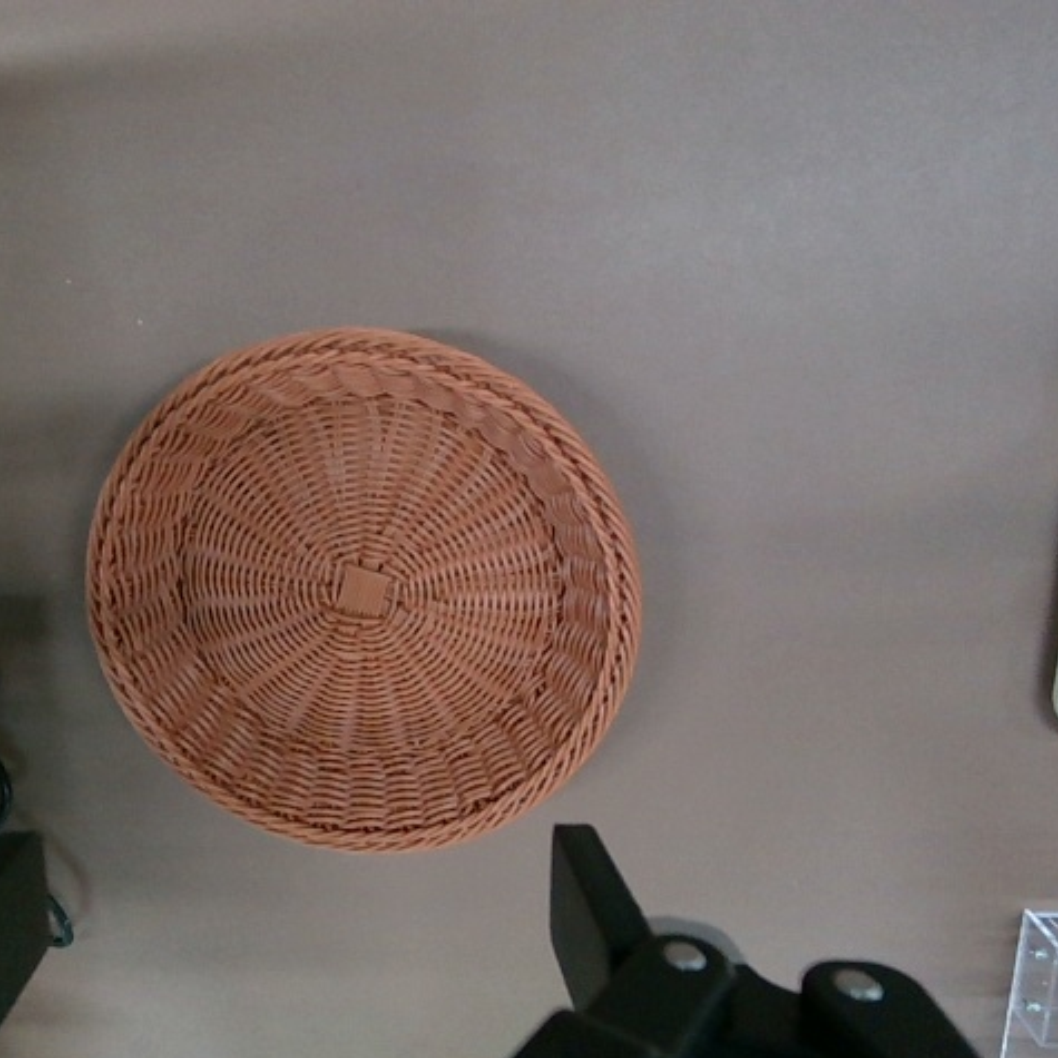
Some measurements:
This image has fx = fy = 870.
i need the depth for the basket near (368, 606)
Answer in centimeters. 49.6 cm
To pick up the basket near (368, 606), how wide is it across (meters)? 0.289 m
